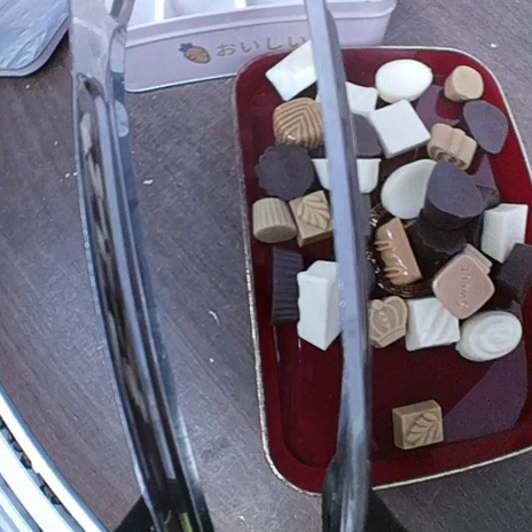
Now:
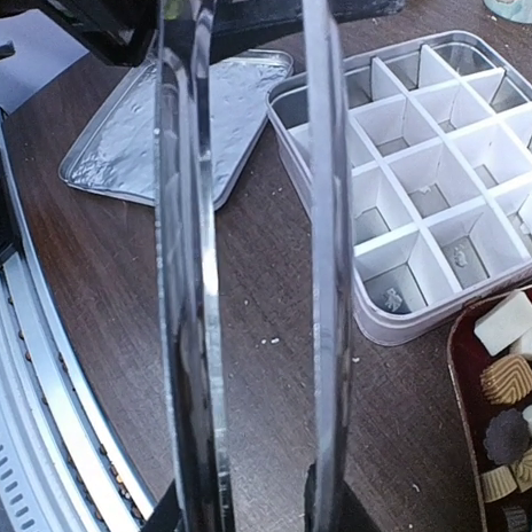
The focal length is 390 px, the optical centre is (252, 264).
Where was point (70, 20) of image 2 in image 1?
moved
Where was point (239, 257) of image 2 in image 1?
[55, 104]
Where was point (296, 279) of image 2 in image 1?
hidden
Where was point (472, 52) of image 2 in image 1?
out of view
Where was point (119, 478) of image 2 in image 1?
out of view
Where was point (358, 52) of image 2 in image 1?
out of view
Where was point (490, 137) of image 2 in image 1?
out of view
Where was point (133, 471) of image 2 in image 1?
out of view
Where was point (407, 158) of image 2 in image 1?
out of view
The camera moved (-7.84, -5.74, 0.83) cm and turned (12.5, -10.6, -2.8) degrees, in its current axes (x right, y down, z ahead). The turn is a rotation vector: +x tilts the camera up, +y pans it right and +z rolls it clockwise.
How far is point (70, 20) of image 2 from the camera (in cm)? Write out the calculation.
Same point in image 1: it moved, so can't triangulate
Depth ≈ 8.8 cm
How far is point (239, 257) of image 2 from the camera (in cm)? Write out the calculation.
Same point in image 1: (55, 104)
Lens distortion: too large to triangulate
Depth ≈ 26.6 cm
